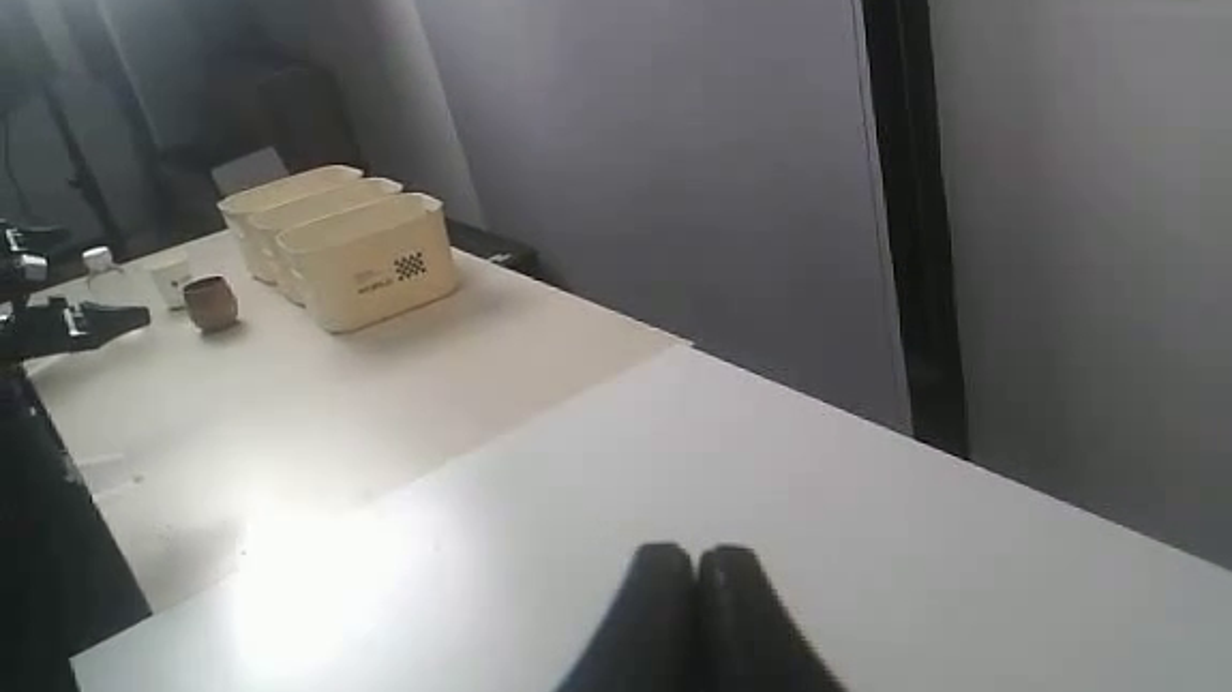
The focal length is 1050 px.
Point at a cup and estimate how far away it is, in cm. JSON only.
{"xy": [211, 303], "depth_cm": 174.8}
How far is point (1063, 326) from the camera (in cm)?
130.0
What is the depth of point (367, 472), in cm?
123.6
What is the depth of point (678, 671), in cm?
10.2
